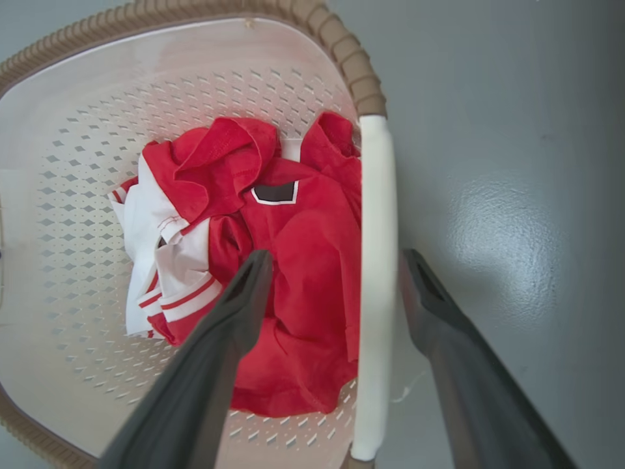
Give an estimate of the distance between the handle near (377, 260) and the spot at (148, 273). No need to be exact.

approx. 208 mm

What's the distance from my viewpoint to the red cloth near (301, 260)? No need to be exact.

approx. 179 mm

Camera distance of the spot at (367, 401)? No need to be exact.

approx. 91 mm

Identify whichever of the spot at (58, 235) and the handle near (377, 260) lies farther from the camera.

the spot at (58, 235)

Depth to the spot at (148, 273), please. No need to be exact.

approx. 241 mm

